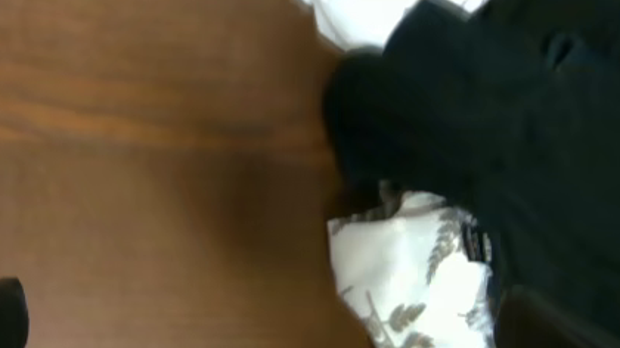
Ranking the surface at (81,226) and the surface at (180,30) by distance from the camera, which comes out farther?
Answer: surface at (180,30)
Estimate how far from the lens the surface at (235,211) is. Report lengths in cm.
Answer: 29.4
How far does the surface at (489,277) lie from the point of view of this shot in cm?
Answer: 27.8
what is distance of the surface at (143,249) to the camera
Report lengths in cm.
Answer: 27.2
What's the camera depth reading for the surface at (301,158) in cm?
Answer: 31.7
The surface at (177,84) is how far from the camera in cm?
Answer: 30.7
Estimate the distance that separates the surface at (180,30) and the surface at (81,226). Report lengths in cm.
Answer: 14.7
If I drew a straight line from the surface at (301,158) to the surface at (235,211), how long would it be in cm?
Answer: 5.7
